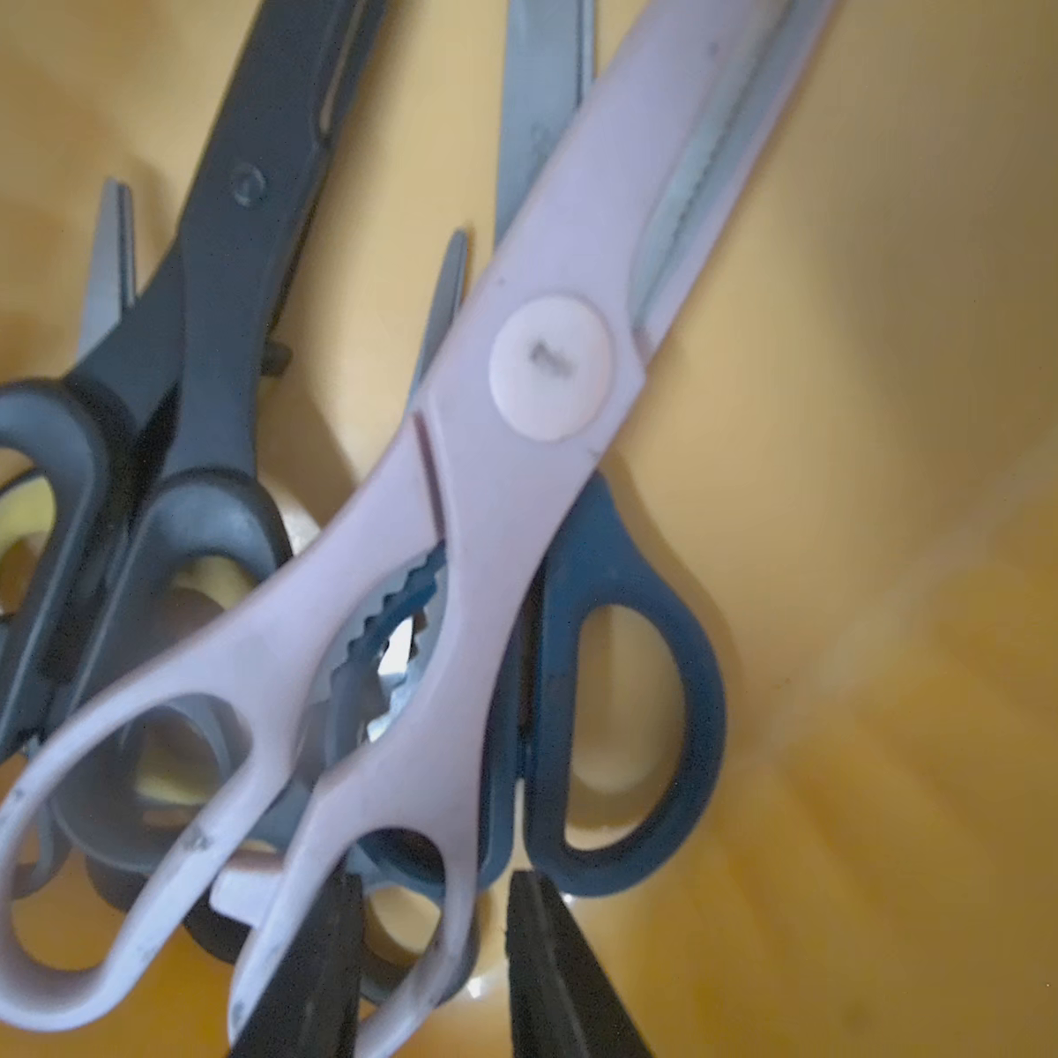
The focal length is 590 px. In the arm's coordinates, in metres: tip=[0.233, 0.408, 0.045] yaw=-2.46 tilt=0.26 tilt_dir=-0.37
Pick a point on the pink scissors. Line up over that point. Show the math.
Pink scissors: pixel (530, 439)
Where the gripper would land: (446, 883)
Offset right in the image ≈ 0.011 m
Offset up in the image ≈ 0.066 m
Image right, in the arm's axes = (cos(yaw), sin(yaw)) = (cos(-2.46), sin(-2.46)) = (-0.777, -0.630)
Image up, in the arm's axes = (-sin(yaw), cos(yaw)) = (0.630, -0.777)
Move = offset right * image right + offset up * image up = 0.011 * (-0.777, -0.630) + 0.066 * (0.630, -0.777) = (0.033, -0.058) m
Target = tip + move = (0.233, 0.408) + (0.033, -0.058) = (0.266, 0.350) m
Length of the move = sqrt(0.033^2 + (-0.058)^2) = 0.067 m
Lined up to begin with (within 0.02 m)? 0.067 >= 0.02, so no
